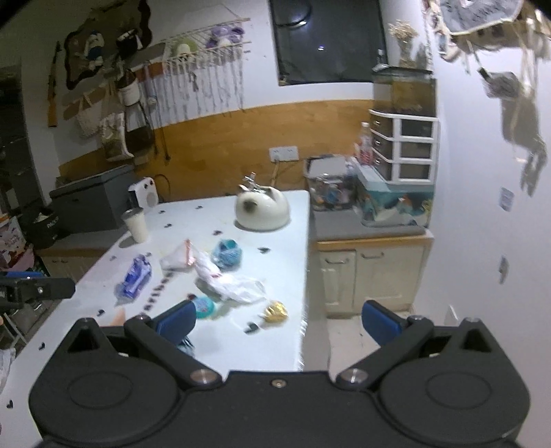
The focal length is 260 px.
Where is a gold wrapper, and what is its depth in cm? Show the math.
Pixel: (276, 313)
Opposite edges: (267, 306), (282, 321)
Size in pixels = √((282 − 267)² + (321 − 306)²) = 21 px
Real size ≈ 3.8 cm
Distance = focal length × real size / size in pixels = 260 × 3.8 / 21 = 47.0 cm
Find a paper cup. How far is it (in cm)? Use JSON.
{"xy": [134, 216], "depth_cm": 73.1}
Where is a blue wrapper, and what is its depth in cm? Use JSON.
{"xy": [138, 276], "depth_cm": 55.1}
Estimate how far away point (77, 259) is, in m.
1.368
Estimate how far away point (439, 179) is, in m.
0.895
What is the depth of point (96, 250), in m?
1.278
